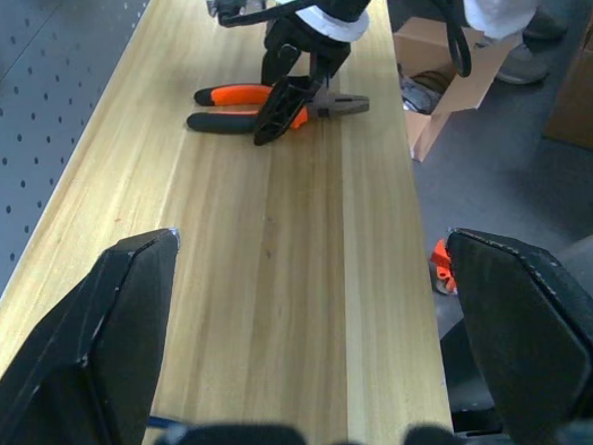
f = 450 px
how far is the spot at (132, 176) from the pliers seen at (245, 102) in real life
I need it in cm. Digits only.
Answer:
11.2
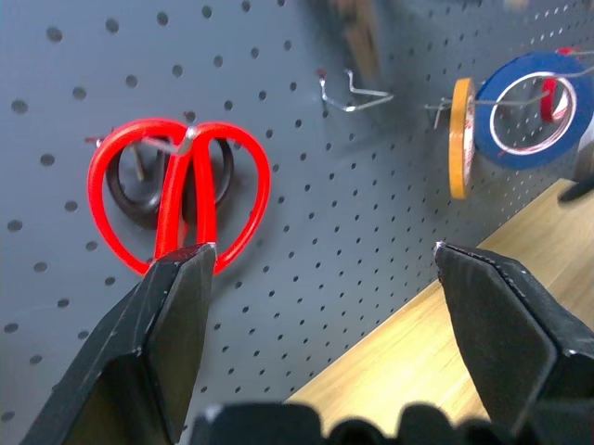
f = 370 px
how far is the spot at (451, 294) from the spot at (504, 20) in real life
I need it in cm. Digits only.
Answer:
35.8
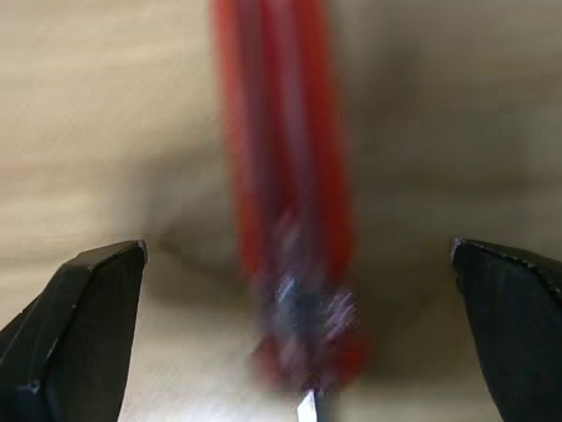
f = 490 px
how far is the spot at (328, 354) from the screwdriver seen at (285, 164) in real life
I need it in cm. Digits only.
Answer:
3.6
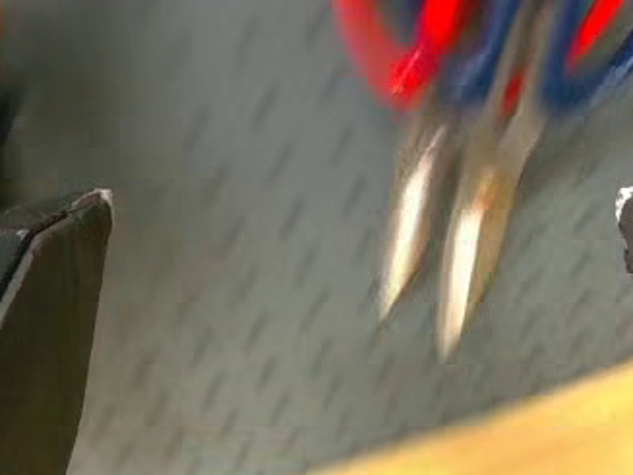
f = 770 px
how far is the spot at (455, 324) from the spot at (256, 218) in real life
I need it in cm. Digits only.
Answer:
10.8
